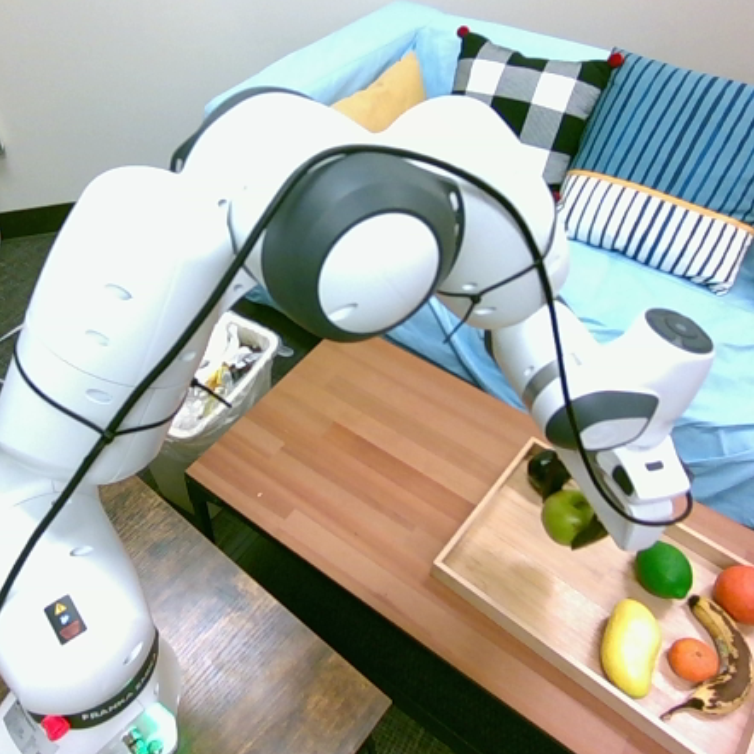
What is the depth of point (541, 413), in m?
0.653
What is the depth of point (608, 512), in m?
0.759
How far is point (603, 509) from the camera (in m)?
0.767
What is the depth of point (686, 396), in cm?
65.1
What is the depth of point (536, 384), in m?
0.660
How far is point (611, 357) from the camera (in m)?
0.635
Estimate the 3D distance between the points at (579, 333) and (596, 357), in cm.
4.1
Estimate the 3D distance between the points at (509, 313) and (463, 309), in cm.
3.3
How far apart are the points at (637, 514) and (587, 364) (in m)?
0.187
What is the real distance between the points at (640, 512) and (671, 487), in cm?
4.0
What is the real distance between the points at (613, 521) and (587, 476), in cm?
5.9
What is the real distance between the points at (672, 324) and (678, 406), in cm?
8.5
